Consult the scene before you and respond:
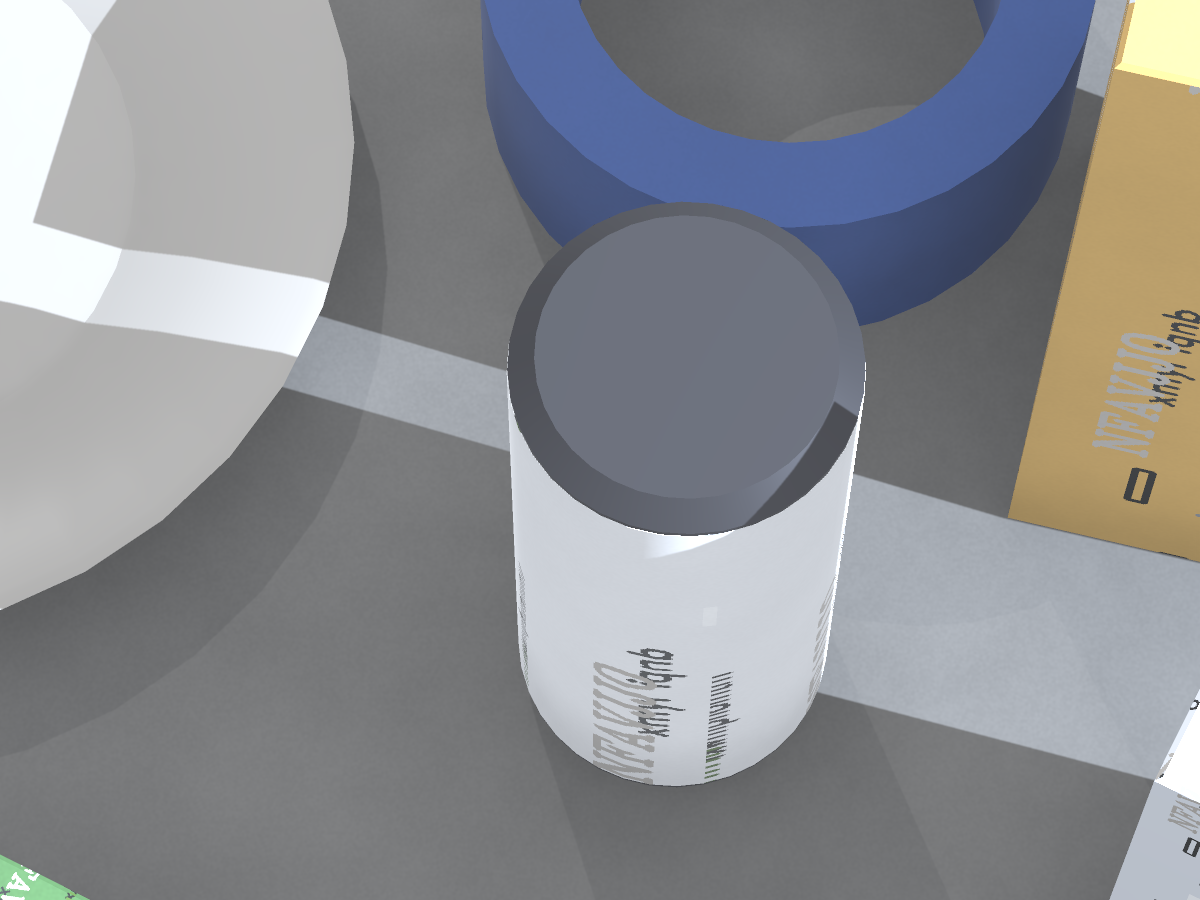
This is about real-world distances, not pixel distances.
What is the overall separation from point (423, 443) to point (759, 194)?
8.0 cm

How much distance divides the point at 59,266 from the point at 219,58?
47mm

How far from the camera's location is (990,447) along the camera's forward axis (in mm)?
836

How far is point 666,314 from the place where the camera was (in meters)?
0.70

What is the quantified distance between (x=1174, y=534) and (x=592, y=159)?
12.0 centimetres

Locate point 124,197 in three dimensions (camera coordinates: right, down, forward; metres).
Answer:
(-0.085, -0.045, 0.848)

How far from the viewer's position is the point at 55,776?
81.4cm

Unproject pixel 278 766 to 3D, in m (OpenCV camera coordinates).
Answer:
(-0.055, 0.054, 0.814)

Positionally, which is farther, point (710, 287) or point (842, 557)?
point (842, 557)

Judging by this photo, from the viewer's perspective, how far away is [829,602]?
0.77m

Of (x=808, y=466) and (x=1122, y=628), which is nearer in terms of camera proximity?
(x=808, y=466)

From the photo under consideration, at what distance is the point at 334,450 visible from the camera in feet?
2.74

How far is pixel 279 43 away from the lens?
84.8 cm

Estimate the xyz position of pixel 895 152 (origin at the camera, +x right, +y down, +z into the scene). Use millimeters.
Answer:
(50, -50, 803)

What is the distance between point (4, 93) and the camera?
855 mm

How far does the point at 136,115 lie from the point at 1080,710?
0.20 m

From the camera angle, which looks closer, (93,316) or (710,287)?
(710,287)

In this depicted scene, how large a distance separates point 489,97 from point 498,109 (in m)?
0.01

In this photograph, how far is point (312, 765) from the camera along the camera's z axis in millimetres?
814

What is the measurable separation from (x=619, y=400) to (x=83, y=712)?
16.2cm

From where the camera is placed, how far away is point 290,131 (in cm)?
84.2
